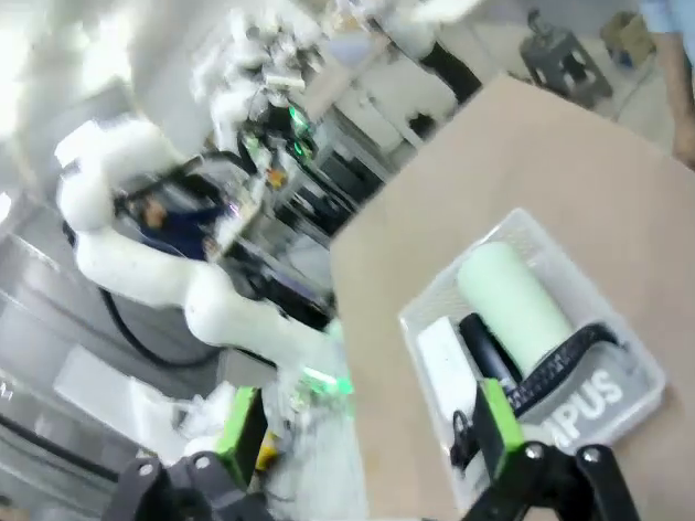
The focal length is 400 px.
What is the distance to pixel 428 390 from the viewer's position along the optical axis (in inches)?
16.42

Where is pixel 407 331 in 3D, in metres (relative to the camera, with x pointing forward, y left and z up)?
(0.499, -0.077, -0.091)

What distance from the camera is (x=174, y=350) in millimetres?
3533

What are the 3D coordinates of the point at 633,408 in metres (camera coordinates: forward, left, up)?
(0.233, -0.219, -0.111)

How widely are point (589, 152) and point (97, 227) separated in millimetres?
855

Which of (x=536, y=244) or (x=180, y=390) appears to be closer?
(x=536, y=244)

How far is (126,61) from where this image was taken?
11.583ft

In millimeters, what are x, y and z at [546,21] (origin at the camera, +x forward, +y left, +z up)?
(1526, -964, 1170)

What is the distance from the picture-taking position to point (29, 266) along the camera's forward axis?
8.216ft

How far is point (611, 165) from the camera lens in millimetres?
446

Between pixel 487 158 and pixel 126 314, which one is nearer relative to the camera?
pixel 487 158

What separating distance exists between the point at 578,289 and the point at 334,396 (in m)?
0.625

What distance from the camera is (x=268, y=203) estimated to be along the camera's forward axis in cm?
222.8

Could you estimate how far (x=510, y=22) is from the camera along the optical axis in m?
2.731

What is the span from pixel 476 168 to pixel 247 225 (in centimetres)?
179.3

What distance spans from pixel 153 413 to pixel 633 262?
1185 mm

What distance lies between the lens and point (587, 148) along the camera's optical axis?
1.629ft

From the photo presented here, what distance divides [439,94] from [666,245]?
3.171 meters

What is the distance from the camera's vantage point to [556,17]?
2221 millimetres

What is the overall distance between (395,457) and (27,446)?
101.71 inches

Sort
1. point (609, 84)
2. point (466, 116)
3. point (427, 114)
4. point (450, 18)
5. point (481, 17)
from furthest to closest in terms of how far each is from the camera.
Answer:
point (481, 17) > point (427, 114) > point (609, 84) > point (450, 18) > point (466, 116)

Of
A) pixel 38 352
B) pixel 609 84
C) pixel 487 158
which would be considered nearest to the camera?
pixel 487 158

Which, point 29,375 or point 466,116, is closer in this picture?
point 466,116
